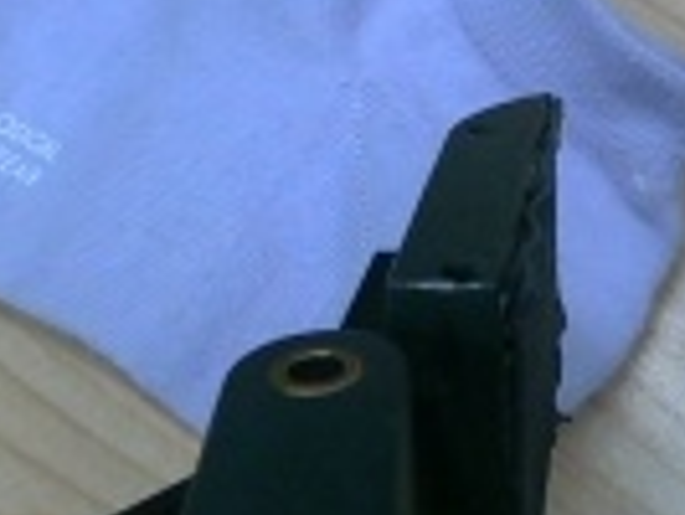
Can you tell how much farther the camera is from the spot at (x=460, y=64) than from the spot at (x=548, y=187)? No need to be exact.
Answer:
Something like 56 mm.
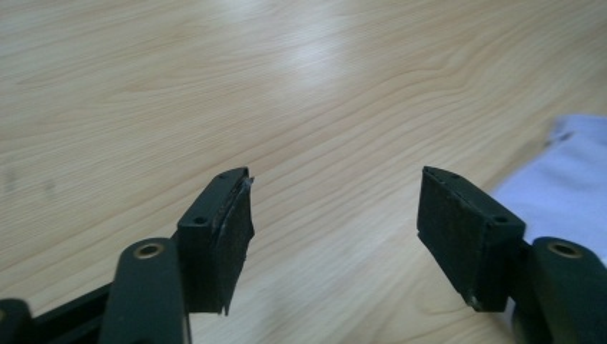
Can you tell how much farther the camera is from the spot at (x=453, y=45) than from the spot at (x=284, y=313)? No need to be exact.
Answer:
Something like 121 mm.
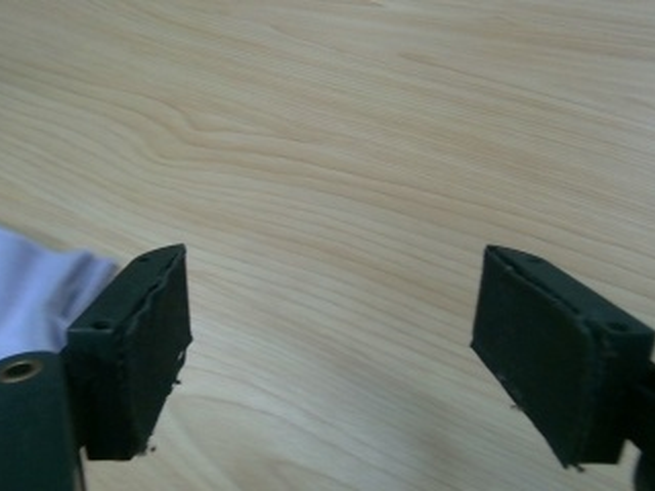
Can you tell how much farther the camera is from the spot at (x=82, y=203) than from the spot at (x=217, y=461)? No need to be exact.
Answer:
Something like 68 mm.
